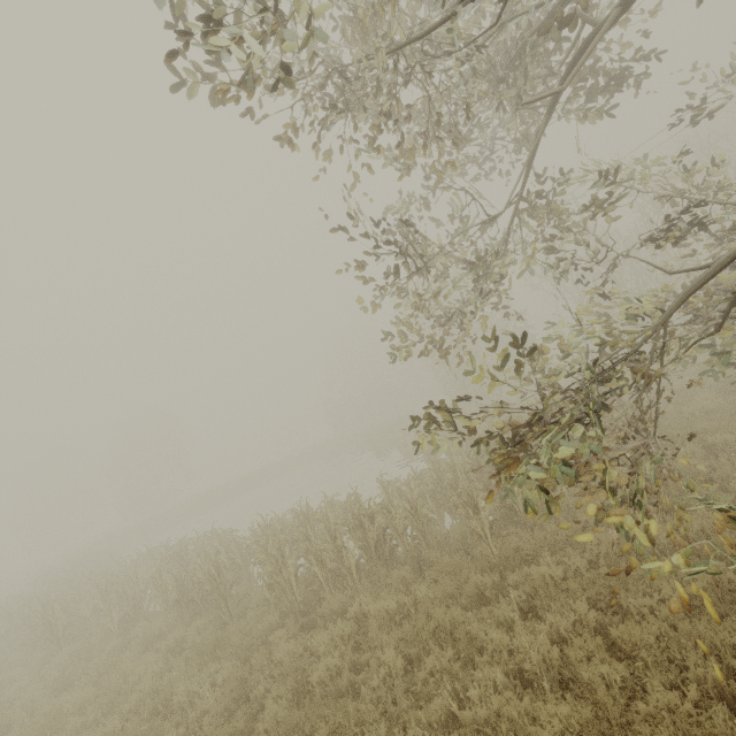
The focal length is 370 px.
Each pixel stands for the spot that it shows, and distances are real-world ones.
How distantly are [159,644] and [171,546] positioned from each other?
7282mm

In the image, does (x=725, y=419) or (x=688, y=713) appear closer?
(x=688, y=713)

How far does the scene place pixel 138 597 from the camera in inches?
485

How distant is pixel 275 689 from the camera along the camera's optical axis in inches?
231

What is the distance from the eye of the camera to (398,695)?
504 cm

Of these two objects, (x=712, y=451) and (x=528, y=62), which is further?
(x=712, y=451)

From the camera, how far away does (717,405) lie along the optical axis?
33.4 ft

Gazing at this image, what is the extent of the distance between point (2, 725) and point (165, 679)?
4828 millimetres

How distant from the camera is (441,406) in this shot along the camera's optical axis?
5109 millimetres

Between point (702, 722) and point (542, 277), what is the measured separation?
22.3 meters

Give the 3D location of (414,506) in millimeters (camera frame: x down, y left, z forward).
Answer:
(3251, -1093, 8633)

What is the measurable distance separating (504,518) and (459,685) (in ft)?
14.2

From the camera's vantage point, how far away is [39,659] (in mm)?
12016

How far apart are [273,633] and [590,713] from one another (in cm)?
669

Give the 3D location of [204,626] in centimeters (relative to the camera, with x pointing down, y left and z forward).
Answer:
(671, 426, 956)

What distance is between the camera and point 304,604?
8555mm

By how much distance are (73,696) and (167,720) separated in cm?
359

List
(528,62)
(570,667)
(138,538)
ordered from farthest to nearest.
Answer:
(138,538), (528,62), (570,667)

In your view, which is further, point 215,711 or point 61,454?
point 61,454

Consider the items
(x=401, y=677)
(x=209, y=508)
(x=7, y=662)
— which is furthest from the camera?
(x=209, y=508)
